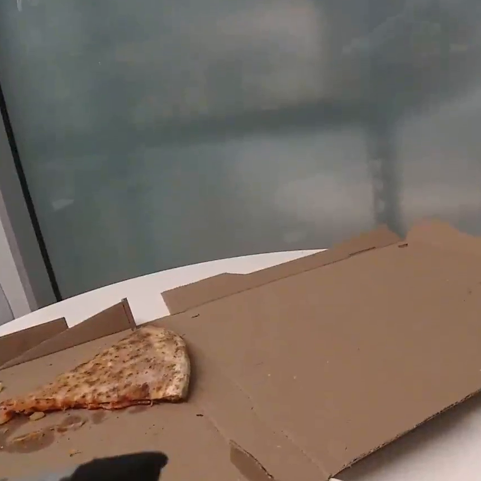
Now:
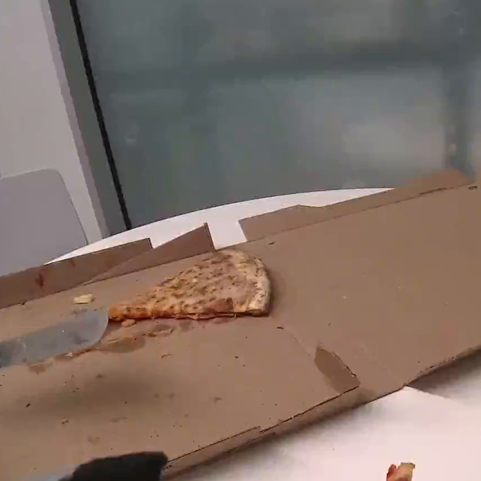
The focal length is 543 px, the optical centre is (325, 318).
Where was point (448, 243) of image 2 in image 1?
[378, 307]
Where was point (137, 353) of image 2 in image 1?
[44, 452]
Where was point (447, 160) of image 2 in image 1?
[376, 217]
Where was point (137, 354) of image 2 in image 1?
[44, 453]
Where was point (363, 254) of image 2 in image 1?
[291, 324]
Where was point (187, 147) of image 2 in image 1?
[116, 211]
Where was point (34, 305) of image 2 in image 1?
out of view
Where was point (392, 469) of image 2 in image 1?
out of view
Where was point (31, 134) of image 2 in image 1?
out of view
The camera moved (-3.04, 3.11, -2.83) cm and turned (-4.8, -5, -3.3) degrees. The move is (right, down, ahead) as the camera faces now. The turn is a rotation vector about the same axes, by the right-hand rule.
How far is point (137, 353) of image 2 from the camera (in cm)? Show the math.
Match in image 1: (44, 452)
Lens distortion: too large to triangulate
Depth ≈ 52.6 cm
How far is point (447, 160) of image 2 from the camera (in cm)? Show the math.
Match in image 1: (376, 217)
Lens distortion: small
Corrected for the turn = (376, 217) rotated by (4.8, 5, 3.3) degrees = (433, 172)
Disparity in x = 433 - 447 = -14 px
Pixels from centre = 433 - 325 = 108 px
Depth = (focal length * move right - pixels from centre * move ahead) / disparity = (543 * (-3.04) - 108 * (-2.83)) / (-14) = (-1650.72 - (-305.64)) / (-14) = -1345.08 / (-14) = 96.1 cm
